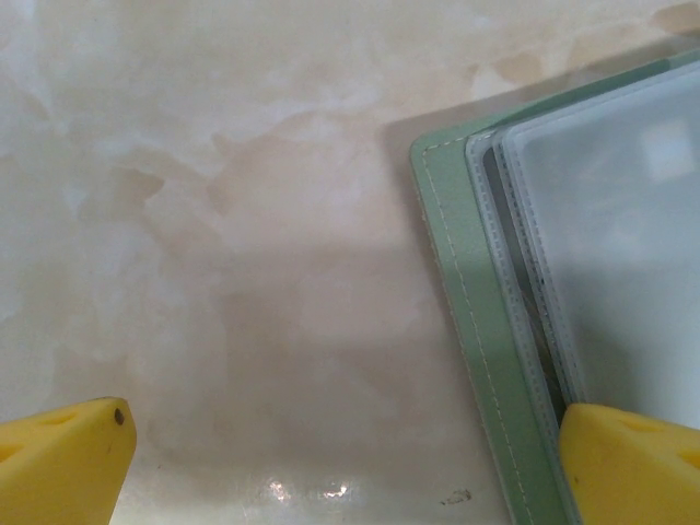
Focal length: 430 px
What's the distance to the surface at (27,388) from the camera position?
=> 11.3 centimeters.
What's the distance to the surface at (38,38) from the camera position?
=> 11.1 centimeters.
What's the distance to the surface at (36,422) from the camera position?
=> 7.8 centimeters.
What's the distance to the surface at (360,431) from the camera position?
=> 10.4 centimeters.
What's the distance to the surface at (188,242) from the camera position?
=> 10.8 centimeters.
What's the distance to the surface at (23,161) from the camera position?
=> 11.2 centimeters.
